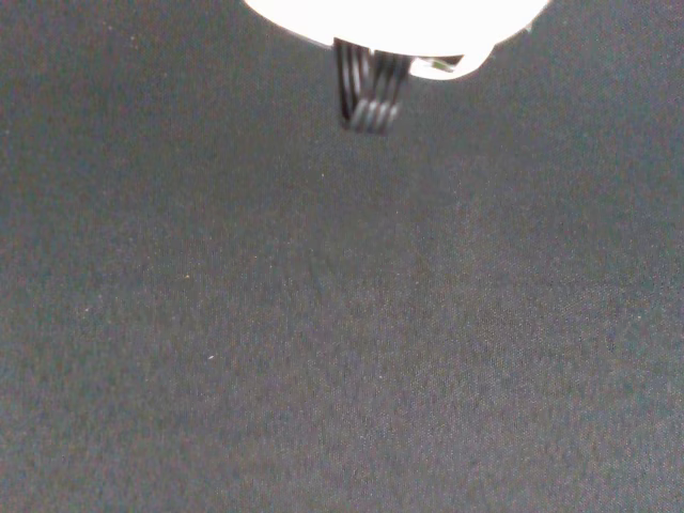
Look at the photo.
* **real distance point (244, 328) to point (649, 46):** 166 mm
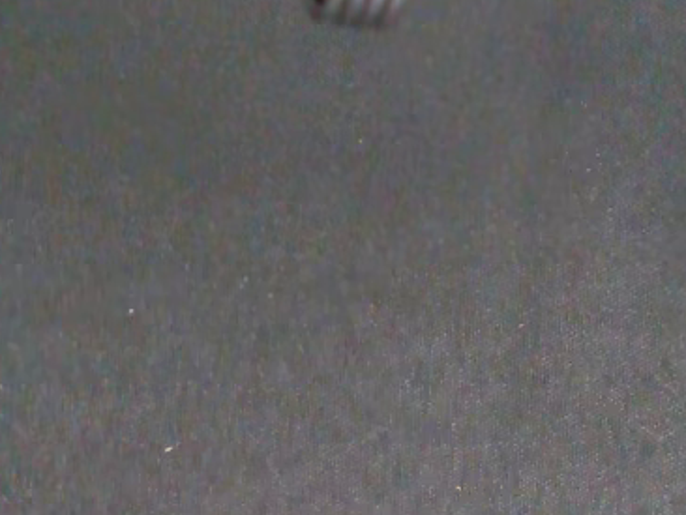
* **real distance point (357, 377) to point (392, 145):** 48 mm
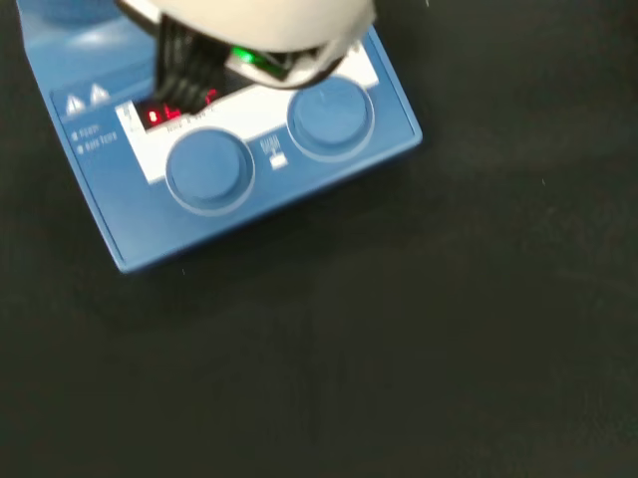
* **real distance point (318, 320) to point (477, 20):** 197 mm
